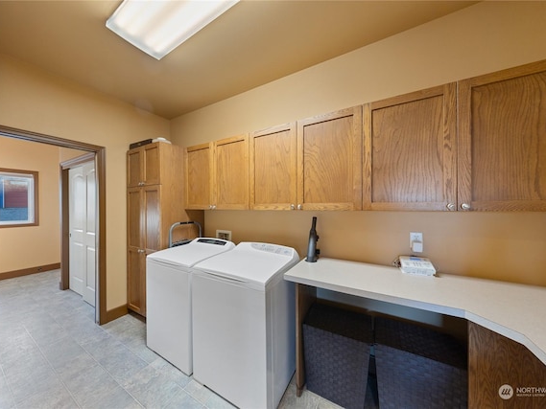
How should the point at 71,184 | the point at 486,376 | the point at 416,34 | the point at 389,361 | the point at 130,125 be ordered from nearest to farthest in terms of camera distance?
the point at 486,376, the point at 389,361, the point at 416,34, the point at 130,125, the point at 71,184

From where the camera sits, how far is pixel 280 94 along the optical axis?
7.18 feet

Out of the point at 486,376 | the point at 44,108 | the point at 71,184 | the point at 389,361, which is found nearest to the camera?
the point at 486,376

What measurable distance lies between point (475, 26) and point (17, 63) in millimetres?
3662

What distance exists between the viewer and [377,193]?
1498 mm

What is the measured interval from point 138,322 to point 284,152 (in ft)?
8.45

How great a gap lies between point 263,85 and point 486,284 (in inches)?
96.9

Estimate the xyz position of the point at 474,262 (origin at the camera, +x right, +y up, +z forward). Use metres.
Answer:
(1.36, -0.40, 1.50)

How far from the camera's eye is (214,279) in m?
1.54

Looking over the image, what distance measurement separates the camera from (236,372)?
4.79 feet

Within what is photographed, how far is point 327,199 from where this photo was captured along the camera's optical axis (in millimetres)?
1661

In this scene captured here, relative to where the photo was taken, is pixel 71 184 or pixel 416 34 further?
pixel 71 184

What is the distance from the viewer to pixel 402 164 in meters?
1.43

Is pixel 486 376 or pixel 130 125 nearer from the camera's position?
pixel 486 376

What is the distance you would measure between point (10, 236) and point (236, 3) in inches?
216

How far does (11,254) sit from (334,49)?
6.05m

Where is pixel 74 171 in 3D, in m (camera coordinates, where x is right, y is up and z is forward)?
(-3.06, 0.50, 3.07)

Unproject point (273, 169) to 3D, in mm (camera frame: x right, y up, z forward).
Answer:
(0, 318, 1888)

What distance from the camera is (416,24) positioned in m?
1.62

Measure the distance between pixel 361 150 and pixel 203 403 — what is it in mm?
2130

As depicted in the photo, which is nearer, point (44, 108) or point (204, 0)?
point (204, 0)

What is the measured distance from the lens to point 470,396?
1.12 meters

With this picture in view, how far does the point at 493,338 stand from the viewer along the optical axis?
1087 mm
